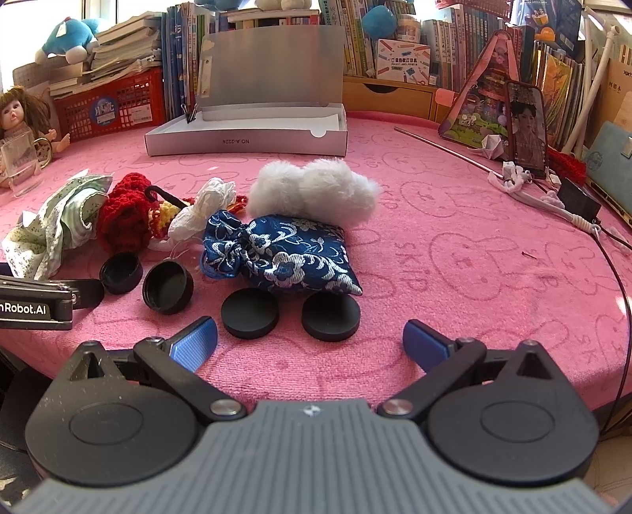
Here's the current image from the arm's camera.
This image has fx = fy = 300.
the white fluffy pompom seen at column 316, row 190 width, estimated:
4cm
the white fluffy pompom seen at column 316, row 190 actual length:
9cm
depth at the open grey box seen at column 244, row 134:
36cm
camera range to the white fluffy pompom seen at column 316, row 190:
18cm
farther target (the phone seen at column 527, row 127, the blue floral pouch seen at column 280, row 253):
the phone
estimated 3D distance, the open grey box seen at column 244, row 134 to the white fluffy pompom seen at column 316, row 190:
23cm
